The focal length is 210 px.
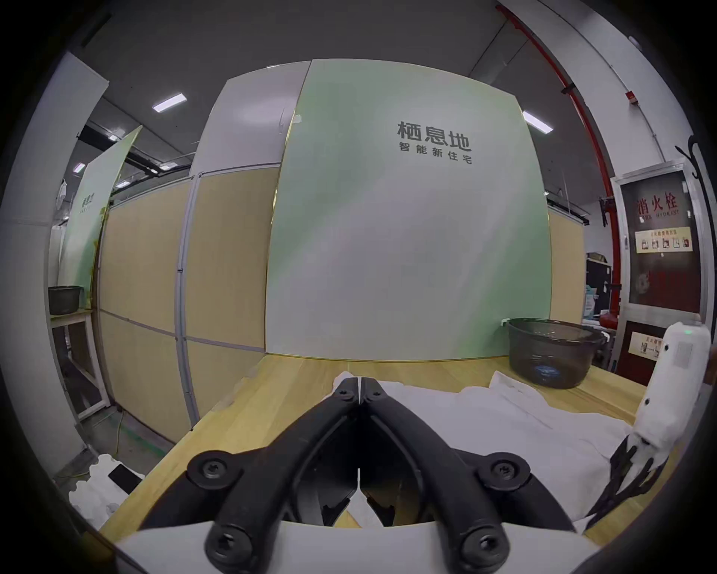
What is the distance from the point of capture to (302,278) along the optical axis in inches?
25.61

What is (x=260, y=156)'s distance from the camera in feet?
2.128

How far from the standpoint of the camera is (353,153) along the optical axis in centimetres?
65.2

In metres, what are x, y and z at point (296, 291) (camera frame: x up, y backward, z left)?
(-0.012, -0.651, 0.196)

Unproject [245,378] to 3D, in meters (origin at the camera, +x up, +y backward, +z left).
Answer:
(-0.233, -0.466, 0.290)

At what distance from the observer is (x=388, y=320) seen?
66.1 cm

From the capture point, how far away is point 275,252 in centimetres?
64.7

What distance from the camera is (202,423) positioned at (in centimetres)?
26.4

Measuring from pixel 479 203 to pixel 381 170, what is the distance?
0.379 meters

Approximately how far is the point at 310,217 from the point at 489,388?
71.7cm

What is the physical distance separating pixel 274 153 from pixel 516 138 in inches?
43.02

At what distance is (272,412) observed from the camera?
353mm

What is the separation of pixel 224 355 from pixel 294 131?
2.881 feet

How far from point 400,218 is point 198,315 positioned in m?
0.810

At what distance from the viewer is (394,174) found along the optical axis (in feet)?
2.156

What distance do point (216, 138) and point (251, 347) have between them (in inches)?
36.10

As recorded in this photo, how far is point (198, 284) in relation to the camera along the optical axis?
647 mm

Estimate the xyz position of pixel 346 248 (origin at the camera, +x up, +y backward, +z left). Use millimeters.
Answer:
(124, -654, 38)
